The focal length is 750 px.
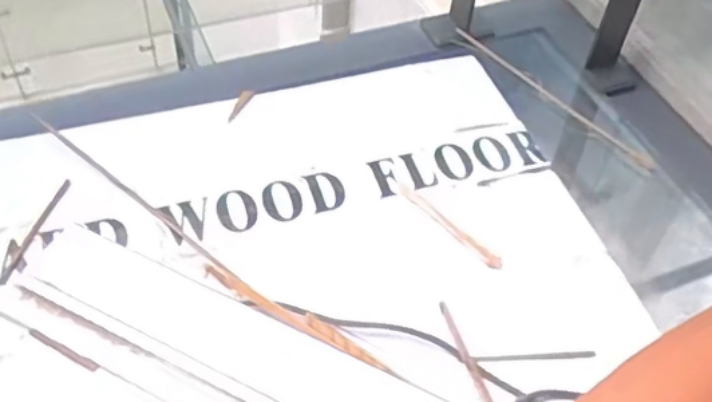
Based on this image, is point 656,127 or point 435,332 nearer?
point 435,332

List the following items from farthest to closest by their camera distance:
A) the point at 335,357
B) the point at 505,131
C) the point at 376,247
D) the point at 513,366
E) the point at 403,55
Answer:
the point at 403,55, the point at 505,131, the point at 376,247, the point at 513,366, the point at 335,357

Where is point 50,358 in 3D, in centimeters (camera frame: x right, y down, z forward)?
(-21.4, 11.0, 52.5)

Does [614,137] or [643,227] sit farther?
[643,227]

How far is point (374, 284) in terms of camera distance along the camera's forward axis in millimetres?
929

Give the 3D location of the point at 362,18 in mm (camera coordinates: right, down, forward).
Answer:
(17, -503, 2067)

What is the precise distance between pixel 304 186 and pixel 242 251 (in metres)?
0.134

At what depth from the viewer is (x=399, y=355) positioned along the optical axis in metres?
0.863

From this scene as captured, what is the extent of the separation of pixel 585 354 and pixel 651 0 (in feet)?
2.435

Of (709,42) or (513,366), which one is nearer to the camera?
(513,366)

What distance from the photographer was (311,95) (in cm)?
115.3

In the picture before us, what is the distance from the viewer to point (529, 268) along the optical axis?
95.6 cm

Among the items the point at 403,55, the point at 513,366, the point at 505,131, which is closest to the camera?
the point at 513,366

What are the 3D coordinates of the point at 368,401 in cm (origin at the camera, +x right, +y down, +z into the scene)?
(0.9, 13.8, 51.8)

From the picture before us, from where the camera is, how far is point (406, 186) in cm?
104.5

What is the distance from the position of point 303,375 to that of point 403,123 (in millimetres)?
651

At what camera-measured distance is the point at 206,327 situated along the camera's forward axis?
1.799 ft

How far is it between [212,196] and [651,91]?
762 mm

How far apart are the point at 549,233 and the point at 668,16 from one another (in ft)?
2.073

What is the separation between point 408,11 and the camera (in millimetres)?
1814

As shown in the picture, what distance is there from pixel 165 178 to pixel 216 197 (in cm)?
7.8

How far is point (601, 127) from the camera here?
118.6 cm

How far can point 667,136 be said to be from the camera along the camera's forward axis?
3.924 feet
